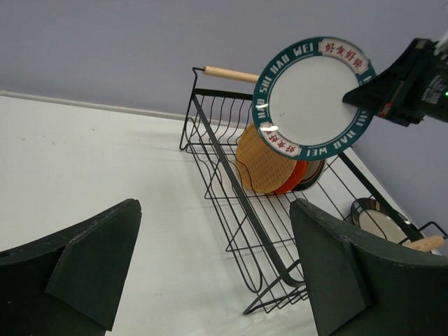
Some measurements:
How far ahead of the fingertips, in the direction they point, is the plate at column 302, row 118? Approximately 270 mm.
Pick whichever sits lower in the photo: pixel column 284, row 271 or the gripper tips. Pixel column 284, row 271 is lower in the photo.
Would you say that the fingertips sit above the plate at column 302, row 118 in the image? No.
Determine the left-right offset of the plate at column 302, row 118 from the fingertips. From here, 133 mm to the right.
